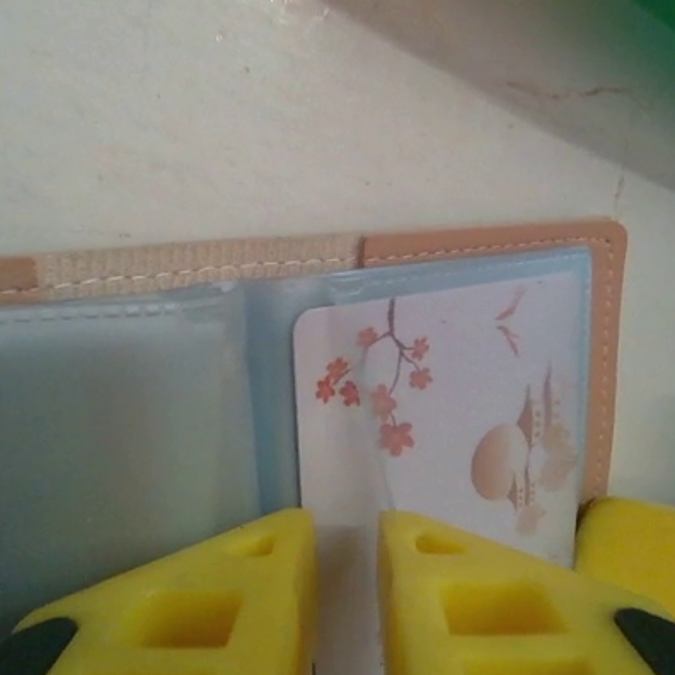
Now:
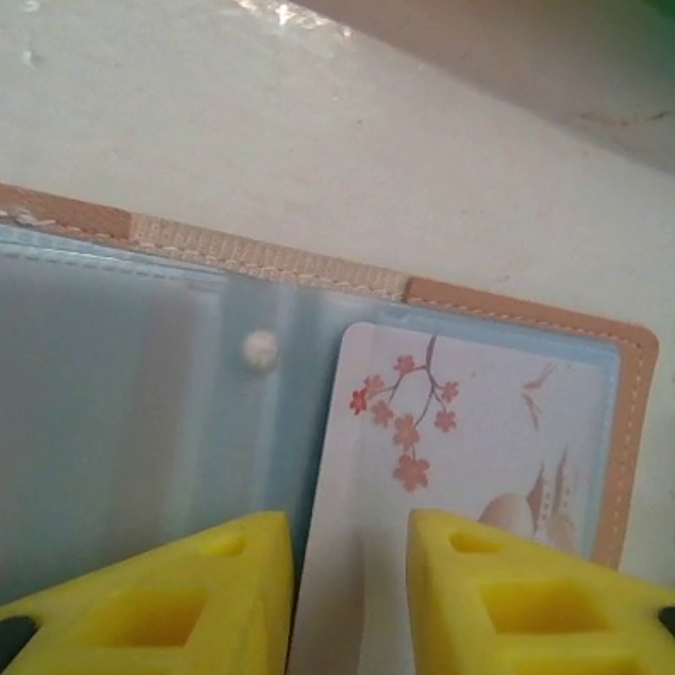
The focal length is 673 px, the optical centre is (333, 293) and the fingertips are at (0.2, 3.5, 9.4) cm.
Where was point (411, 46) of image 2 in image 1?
out of view
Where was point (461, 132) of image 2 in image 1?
[371, 91]
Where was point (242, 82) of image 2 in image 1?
[100, 9]
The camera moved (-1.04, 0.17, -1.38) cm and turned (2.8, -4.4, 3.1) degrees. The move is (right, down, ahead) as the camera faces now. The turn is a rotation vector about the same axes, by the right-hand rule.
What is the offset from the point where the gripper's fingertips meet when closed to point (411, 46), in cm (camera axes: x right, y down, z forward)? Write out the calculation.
Match in image 1: out of view, so can't triangulate
Depth ≈ 11.2 cm
Right of the camera = (x − centre x) × depth ÷ focal length = (411 − 333) × 11.2 ÷ 673 = 1.3 cm
Down from the camera = (y − centre y) × depth ÷ focal length = (46 − 293) × 11.2 ÷ 673 = -4.1 cm
From the fingertips = (right, down, depth) − fingertips = (1.3, -4.1, 11.2) − (0.2, 3.5, 9.4) = (1.1, -7.6, 1.8) cm
Is that point where the fingertips would close? no
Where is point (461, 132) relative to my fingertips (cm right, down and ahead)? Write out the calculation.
Match in image 1: (371, 91)
Lens distortion: small
With the camera's turn undone = (371, 91) rotated by (-2.8, 4.4, -3.1) degrees = (412, 122)
Parallax in x = 412 − 461 = -49 px
Pixels from centre = 412 − 333 = 79 px
Depth = (focal length × move right − pixels from centre × move ahead) ÷ parallax = (673 × (-1.04) − 79 × (-1.38)) ÷ (-49) = (-699.92 − (-109.02)) ÷ (-49) = -590.9 ÷ (-49) = 12.1 cm
Right of the camera = (x − centre x) × depth ÷ focal length = (461 − 333) × 12.1 ÷ 673 = 2.3 cm
Down from the camera = (y − centre y) × depth ÷ focal length = (132 − 293) × 12.1 ÷ 673 = -2.9 cm
From the fingertips = (right, down, depth) − fingertips = (2.3, -2.9, 12.1) − (0.2, 3.5, 9.4) = (2.1, -6.4, 2.7) cm
Is that point where the fingertips would close? no
